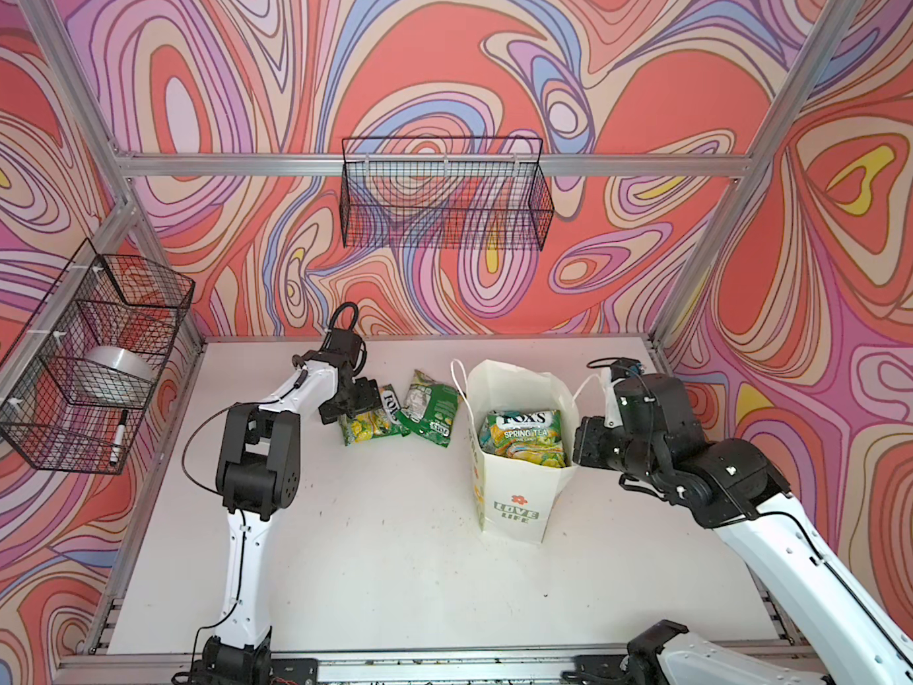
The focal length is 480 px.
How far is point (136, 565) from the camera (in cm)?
87.3
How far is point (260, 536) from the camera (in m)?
0.621
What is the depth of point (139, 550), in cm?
88.7
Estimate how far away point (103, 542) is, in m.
0.887
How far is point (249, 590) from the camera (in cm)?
63.2
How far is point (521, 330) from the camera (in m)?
1.281
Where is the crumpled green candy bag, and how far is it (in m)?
(430, 411), 1.045 m
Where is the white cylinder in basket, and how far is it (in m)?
(109, 366), 0.699 m
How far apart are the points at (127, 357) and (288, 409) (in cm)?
30.4
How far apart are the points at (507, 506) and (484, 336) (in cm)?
57.9
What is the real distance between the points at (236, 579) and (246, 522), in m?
0.080
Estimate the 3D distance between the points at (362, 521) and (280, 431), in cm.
37.8
